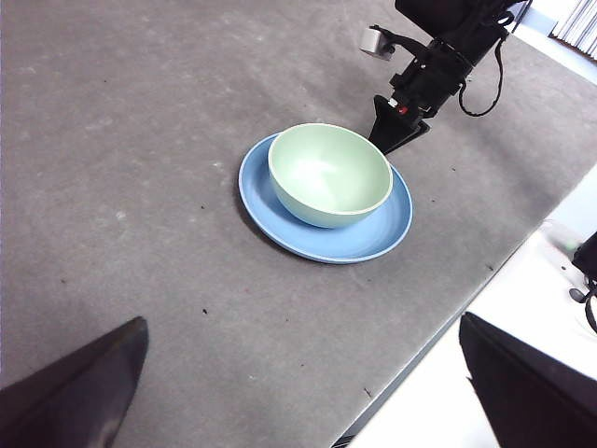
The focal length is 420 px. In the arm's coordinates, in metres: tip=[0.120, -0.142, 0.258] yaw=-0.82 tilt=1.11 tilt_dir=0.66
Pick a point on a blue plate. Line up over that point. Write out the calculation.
Blue plate: pixel (366, 240)
Where the gripper would land: below the image
Error right in the image ≈ 0.106 m
Error up in the image ≈ 0.239 m
Image right, in the arm's axes = (cos(yaw), sin(yaw)) = (cos(-0.82), sin(-0.82)) = (0.682, -0.731)
Image up, in the arm's axes = (-sin(yaw), cos(yaw)) = (0.731, 0.682)
Move = error right * image right + error up * image up = 0.106 * (0.682, -0.731) + 0.239 * (0.731, 0.682) = (0.247, 0.086) m
Target = tip + move = (0.120, -0.142) + (0.247, 0.086) = (0.367, -0.056) m
Length of the move = sqrt(0.247^2 + 0.086^2) = 0.262 m
Lined up to begin with (within 0.02 m)? 0.262 >= 0.02, so no
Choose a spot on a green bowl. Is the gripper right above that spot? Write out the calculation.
Green bowl: pixel (330, 175)
Where the gripper would land: below the image
Error right in the image ≈ 0.070 m
Error up in the image ≈ 0.334 m
Image right, in the arm's axes = (cos(yaw), sin(yaw)) = (cos(-0.82), sin(-0.82)) = (0.682, -0.731)
Image up, in the arm's axes = (-sin(yaw), cos(yaw)) = (0.731, 0.682)
Move = error right * image right + error up * image up = 0.070 * (0.682, -0.731) + 0.334 * (0.731, 0.682) = (0.292, 0.177) m
Target = tip + move = (0.120, -0.142) + (0.292, 0.177) = (0.412, 0.035) m
Length of the move = sqrt(0.292^2 + 0.177^2) = 0.341 m
Lined up (within 0.02 m)? 0.341 >= 0.02, so no
